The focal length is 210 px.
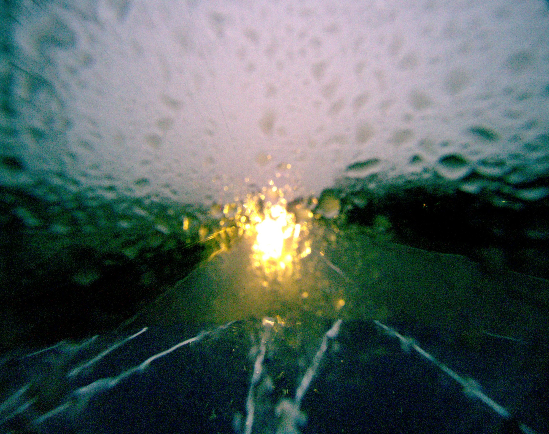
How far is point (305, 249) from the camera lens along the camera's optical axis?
914 cm

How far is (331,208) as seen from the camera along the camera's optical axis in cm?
3326

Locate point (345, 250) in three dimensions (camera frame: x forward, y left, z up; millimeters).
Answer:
(8824, -2974, -1420)

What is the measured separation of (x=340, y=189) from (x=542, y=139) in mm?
64575

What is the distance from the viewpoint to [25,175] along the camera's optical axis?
34.4ft

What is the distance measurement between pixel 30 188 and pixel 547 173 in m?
23.8

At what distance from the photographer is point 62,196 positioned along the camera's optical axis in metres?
10.4

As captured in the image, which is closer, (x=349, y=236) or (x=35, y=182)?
(x=35, y=182)

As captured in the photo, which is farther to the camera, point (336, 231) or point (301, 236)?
point (336, 231)

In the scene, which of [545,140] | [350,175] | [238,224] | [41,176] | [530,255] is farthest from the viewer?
[545,140]

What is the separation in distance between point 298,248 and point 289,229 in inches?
402

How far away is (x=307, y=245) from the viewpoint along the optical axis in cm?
1036

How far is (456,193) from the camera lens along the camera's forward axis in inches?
503

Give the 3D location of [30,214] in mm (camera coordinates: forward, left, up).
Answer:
(10667, 12812, 143)

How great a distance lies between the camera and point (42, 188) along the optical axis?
10561 millimetres

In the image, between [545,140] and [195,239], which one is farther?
[545,140]

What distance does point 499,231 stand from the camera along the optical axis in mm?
9733

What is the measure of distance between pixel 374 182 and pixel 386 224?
1310 cm

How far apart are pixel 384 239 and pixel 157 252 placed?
10.8 metres

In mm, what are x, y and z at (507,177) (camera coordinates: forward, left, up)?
(12532, -13731, 2332)

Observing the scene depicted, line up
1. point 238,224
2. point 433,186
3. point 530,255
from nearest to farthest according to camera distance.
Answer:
point 530,255 < point 433,186 < point 238,224

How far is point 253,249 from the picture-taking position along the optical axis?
9767 mm

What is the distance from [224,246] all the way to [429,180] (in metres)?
14.9
